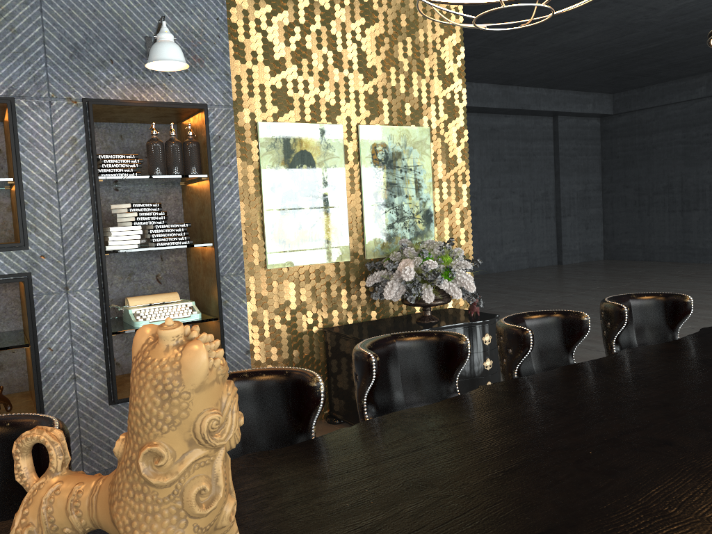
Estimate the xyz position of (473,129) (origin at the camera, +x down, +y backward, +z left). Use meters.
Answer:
(-3.07, -14.45, -2.75)

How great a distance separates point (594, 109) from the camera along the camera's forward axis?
15624mm

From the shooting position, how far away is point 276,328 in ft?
15.2

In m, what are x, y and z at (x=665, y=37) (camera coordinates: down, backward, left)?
(-3.84, -10.59, -5.31)

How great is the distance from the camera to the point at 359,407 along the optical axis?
232 centimetres

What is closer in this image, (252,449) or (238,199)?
(252,449)

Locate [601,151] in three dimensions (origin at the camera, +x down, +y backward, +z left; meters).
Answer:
(-2.95, -16.59, -6.59)

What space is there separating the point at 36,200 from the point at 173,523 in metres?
3.07

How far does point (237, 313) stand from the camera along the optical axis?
13.7 feet

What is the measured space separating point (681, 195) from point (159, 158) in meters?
14.2

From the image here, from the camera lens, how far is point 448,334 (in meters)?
2.51

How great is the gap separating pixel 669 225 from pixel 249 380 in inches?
607

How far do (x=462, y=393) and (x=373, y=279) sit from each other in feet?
3.62

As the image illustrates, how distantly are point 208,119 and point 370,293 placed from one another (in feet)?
5.55

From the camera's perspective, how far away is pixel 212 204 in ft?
13.1

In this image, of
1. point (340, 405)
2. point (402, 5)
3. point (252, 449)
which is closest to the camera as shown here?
point (252, 449)

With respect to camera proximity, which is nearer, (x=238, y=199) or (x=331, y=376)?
(x=238, y=199)

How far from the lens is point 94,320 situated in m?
3.71

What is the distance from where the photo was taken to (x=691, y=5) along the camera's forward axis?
8892 millimetres

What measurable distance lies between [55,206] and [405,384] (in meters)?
2.37

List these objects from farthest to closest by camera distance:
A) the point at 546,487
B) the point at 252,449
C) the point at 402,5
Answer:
the point at 402,5
the point at 252,449
the point at 546,487

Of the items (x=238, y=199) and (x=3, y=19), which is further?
(x=238, y=199)

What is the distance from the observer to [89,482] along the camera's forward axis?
1109mm
